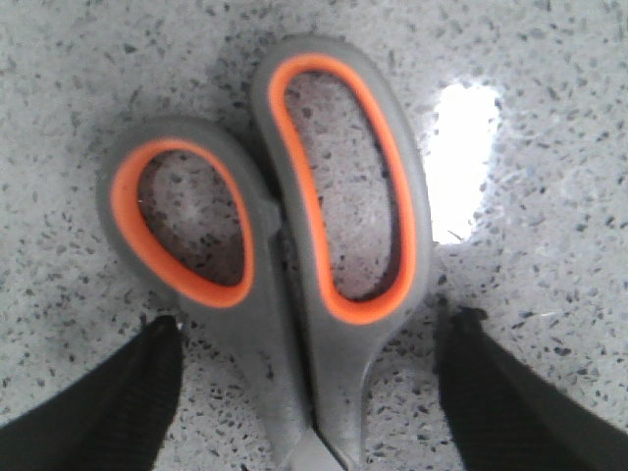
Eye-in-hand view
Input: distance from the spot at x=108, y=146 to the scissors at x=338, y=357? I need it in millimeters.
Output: Approximately 76 millimeters.
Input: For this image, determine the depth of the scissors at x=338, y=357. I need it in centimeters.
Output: Approximately 11.6 centimeters.
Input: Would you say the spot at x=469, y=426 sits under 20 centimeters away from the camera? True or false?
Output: True.
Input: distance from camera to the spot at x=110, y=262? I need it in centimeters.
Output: Approximately 12.5 centimeters.
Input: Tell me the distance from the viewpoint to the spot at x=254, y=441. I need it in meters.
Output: Approximately 0.130 meters.
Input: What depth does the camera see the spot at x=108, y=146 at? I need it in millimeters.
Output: Approximately 120 millimeters.
